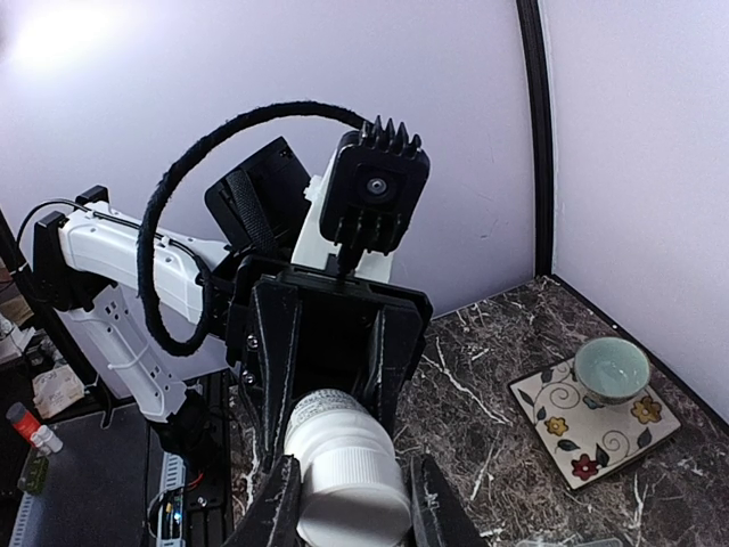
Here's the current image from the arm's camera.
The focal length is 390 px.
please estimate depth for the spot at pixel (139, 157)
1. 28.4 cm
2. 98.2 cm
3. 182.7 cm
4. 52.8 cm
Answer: 4
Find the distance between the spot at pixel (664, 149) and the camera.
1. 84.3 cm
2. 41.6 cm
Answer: 2
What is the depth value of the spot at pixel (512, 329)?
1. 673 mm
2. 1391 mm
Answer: 1
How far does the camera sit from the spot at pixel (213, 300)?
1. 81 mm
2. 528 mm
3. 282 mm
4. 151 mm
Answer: 3
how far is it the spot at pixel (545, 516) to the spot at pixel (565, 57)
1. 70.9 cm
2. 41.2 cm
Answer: 1
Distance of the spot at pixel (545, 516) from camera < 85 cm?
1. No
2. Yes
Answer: 2
